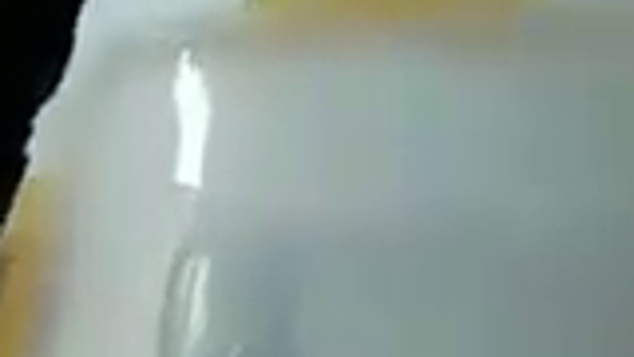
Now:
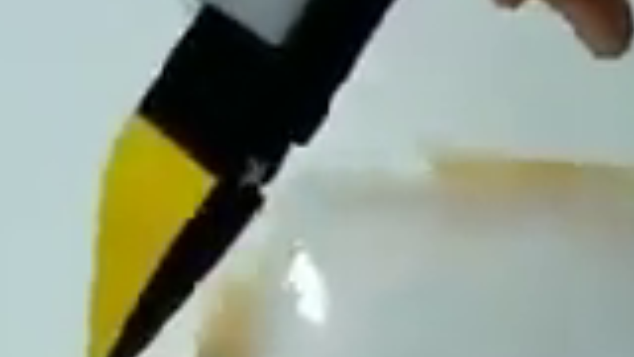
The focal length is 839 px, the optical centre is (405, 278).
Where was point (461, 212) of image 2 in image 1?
[281, 33]
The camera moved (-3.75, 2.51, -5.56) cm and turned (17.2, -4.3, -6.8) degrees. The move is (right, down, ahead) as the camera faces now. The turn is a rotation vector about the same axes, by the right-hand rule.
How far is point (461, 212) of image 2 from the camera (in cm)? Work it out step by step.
Same point in image 1: (281, 33)
Lens distortion: too large to triangulate
Depth: about 33.3 cm
